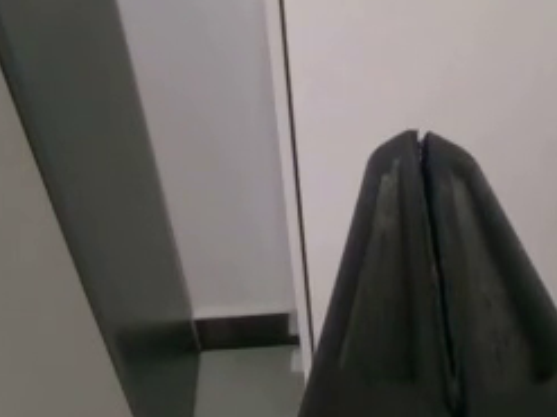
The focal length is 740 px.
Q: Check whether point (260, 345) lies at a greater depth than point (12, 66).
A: yep
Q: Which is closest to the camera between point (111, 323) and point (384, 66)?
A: point (384, 66)
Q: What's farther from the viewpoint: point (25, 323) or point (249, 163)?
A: point (249, 163)
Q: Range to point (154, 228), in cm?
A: 98.2 centimeters
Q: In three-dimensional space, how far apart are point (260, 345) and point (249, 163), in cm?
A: 38.0 centimeters
